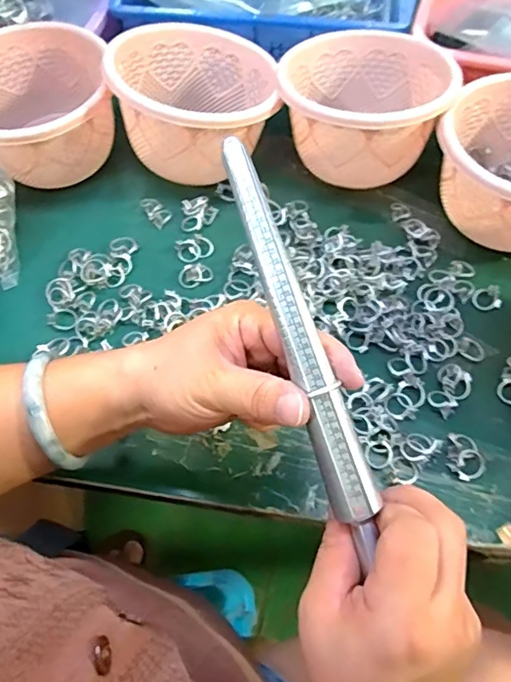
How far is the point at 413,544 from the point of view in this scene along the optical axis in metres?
0.207

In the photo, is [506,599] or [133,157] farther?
[506,599]

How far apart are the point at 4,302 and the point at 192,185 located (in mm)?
192

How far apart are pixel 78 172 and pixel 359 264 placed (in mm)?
275

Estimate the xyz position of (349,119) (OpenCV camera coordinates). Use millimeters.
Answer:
(72, -170, 391)

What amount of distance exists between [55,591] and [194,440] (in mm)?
163

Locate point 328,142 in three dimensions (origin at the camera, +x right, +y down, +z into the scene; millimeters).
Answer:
(61, -166, 426)

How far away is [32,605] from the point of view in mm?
181

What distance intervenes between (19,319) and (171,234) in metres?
0.147

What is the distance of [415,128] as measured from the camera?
0.406 metres

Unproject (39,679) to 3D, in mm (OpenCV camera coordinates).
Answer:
(-68, 107, 161)

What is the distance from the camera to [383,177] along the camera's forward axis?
0.453m

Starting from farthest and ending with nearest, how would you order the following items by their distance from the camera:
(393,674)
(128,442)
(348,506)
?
(128,442)
(348,506)
(393,674)

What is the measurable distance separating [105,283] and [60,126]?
0.425 feet

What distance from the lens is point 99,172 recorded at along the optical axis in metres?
0.493

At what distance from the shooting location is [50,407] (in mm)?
267

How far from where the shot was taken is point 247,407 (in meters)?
0.239

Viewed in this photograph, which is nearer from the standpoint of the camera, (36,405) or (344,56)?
(36,405)

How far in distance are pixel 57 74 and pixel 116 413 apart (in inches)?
15.31

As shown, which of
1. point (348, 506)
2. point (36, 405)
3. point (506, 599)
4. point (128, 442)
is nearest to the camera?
point (348, 506)

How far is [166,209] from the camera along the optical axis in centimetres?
46.9

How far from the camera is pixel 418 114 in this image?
39.1cm

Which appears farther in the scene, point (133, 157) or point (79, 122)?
point (133, 157)
